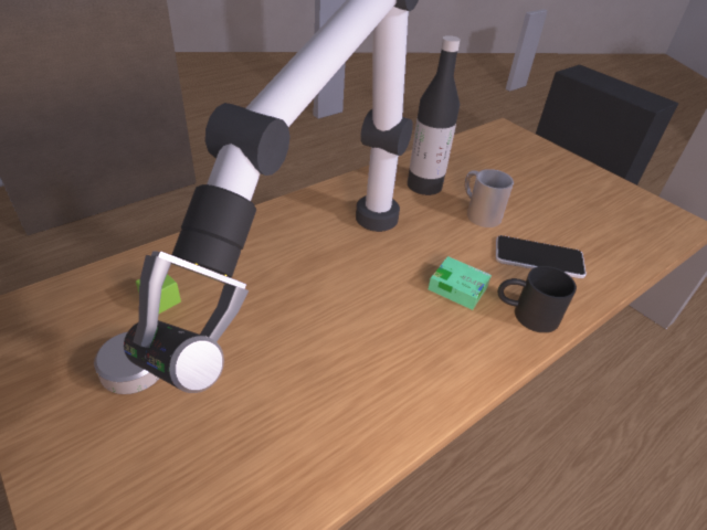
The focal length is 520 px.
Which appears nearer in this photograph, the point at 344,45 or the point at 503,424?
the point at 344,45

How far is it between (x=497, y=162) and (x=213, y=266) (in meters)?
0.86

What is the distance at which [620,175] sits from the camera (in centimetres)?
207.0

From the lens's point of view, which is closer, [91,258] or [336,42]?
[336,42]

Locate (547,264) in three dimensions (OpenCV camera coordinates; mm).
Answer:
(344, -1, 914)

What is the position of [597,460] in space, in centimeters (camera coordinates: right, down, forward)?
(69.1, 55.6, 146.3)

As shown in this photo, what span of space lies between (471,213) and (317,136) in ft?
6.32

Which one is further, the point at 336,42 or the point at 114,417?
the point at 114,417

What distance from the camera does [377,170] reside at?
35.34 inches

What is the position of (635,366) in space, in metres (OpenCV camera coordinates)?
(0.948, 0.339, 1.732)

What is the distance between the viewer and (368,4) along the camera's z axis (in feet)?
2.07

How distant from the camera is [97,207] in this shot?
2138 millimetres

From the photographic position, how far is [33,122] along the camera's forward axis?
1813 millimetres

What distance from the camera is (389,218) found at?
94.8 cm

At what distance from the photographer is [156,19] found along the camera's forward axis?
187.2 cm

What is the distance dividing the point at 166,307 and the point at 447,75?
2.050 feet

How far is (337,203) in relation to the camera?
1027mm

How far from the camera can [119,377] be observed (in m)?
0.65

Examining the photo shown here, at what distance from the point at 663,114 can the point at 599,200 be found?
112.5 centimetres

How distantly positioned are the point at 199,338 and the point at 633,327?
1815 mm

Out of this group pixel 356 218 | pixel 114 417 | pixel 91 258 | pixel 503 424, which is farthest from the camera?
pixel 91 258

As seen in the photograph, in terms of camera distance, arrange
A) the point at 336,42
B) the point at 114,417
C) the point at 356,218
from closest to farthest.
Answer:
1. the point at 336,42
2. the point at 114,417
3. the point at 356,218

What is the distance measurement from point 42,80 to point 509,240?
1.67 meters
